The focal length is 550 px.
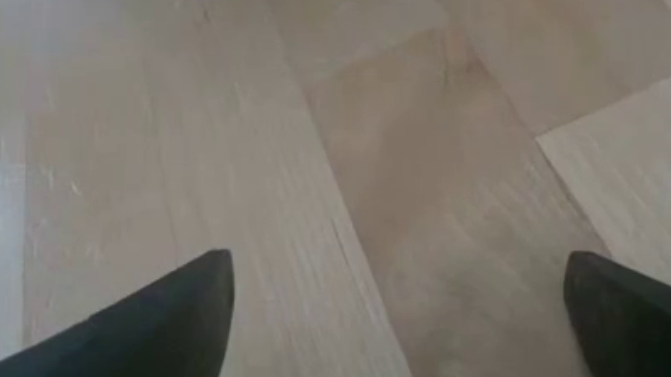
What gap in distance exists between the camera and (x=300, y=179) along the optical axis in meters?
0.144

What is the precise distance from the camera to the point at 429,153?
0.136 meters

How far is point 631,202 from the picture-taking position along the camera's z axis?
11.4 cm

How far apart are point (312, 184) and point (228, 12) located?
0.080m

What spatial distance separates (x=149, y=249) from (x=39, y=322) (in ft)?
0.113

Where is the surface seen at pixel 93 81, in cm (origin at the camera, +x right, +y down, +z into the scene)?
(-8.2, -3.6, 19.1)

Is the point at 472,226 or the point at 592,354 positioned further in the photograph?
the point at 472,226

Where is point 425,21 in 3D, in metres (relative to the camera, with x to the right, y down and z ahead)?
(0.026, -0.048, 0.158)

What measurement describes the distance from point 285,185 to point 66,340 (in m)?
0.080

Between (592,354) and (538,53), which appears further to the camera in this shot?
(538,53)

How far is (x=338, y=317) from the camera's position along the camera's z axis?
0.400 feet

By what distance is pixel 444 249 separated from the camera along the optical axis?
0.122 m

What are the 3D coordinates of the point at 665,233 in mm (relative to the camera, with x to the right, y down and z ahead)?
(67, 9, 109)

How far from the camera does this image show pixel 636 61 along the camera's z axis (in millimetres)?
130

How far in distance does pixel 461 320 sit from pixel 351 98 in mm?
69

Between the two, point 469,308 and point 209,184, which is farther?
point 209,184

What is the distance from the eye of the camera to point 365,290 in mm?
123

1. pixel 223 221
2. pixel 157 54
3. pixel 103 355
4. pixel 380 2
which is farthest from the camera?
pixel 157 54

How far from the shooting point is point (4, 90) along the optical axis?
20.5cm

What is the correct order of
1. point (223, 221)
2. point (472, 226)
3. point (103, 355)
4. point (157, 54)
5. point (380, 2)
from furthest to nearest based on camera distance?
point (157, 54) → point (380, 2) → point (223, 221) → point (472, 226) → point (103, 355)

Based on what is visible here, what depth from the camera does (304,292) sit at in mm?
128

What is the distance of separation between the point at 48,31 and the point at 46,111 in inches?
1.77

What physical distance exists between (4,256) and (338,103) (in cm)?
10.7
